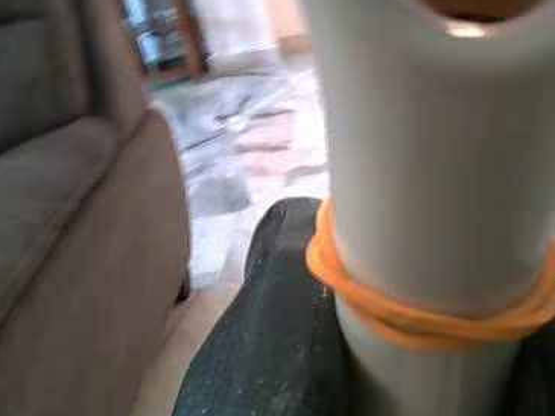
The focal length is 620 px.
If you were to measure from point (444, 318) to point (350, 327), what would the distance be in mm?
10

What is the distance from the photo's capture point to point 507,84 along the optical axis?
0.054 metres

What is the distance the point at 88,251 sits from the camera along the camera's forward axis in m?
0.929

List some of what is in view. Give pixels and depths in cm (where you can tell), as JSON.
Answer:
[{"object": "white handle", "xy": [435, 170], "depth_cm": 6.0}, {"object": "orange rubber band", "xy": [428, 318]}]

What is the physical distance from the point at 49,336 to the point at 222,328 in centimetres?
86.8

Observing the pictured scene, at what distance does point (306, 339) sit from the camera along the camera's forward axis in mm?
62

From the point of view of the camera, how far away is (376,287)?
0.059 meters

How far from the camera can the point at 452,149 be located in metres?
0.059

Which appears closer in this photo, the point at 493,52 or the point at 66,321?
the point at 493,52

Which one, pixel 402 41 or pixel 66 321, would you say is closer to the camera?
pixel 402 41

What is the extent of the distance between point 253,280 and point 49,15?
40.15 inches

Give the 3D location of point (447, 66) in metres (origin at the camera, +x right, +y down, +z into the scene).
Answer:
(0.015, -0.013, 0.054)

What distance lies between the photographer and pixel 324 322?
64 millimetres

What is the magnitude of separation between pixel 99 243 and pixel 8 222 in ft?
0.407

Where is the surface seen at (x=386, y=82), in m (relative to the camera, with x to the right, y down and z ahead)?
(0.010, -0.012, 0.057)

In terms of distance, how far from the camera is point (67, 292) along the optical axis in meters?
0.895

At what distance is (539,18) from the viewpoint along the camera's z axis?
0.174ft
